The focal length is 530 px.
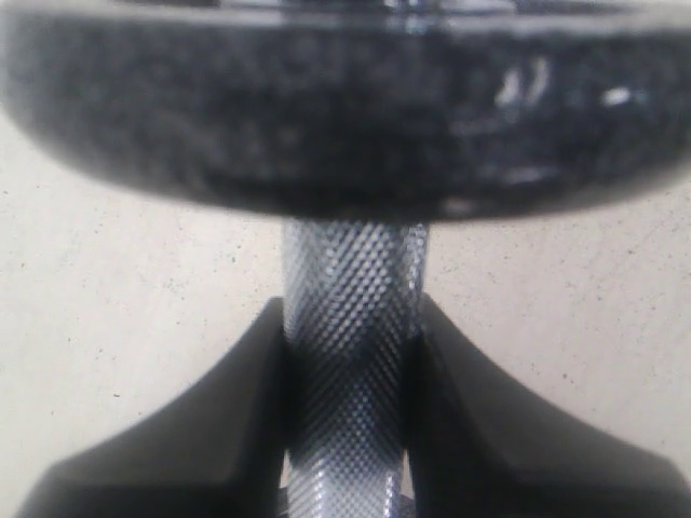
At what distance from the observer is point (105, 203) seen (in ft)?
0.78

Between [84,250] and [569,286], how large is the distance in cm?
20.3

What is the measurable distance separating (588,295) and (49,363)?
231 millimetres

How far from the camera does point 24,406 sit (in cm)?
25.0

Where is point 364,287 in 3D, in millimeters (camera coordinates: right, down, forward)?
(4, 10, 97)

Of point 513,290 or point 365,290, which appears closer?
point 365,290

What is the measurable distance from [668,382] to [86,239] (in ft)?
0.77

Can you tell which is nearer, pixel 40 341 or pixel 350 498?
pixel 350 498

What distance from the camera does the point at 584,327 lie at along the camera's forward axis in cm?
17.9

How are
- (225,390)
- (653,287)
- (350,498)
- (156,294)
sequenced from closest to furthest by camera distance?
1. (225,390)
2. (350,498)
3. (653,287)
4. (156,294)

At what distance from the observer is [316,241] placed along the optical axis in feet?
0.32

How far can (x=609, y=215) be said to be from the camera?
178 mm

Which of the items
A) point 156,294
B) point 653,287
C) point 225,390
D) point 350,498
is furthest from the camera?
point 156,294

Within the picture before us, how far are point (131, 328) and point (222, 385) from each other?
0.533 feet

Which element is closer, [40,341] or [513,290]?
[513,290]

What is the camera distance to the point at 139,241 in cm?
23.2

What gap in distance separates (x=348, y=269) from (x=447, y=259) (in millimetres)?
103

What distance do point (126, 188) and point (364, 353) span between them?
17.1 centimetres

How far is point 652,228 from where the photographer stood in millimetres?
174

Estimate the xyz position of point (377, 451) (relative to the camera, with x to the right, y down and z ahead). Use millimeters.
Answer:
(7, 43, 107)

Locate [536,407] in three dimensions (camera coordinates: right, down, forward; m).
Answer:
(0.029, 0.026, 0.081)

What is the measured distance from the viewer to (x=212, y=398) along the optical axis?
84 mm

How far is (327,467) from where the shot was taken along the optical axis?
10.7 cm
